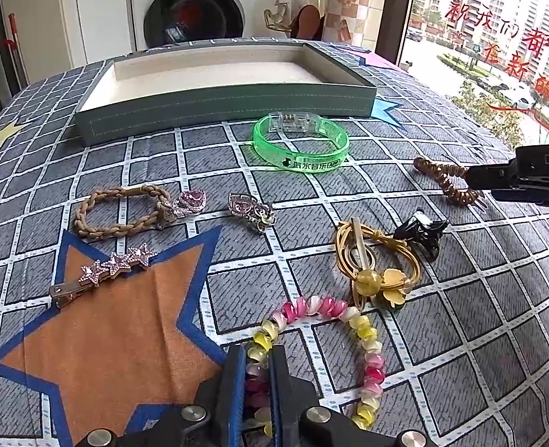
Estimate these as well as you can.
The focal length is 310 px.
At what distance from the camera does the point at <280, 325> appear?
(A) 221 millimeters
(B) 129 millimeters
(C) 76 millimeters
B
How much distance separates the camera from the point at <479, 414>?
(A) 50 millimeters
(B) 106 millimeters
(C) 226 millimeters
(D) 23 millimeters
B
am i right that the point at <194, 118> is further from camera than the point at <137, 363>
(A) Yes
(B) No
A
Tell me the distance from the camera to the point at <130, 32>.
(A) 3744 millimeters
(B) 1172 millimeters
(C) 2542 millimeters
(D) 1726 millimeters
B
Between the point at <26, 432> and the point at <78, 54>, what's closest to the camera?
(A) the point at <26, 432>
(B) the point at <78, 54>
A
